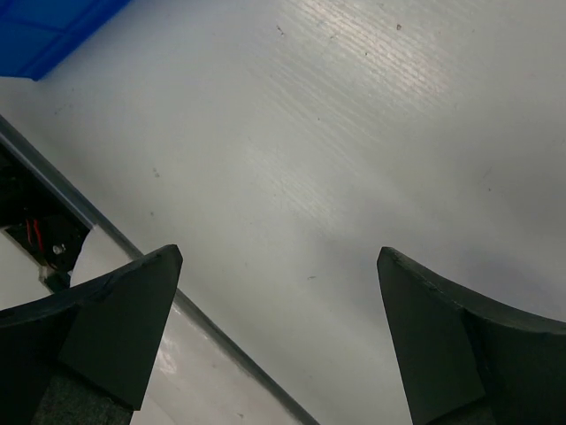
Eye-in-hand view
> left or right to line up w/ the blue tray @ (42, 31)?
left
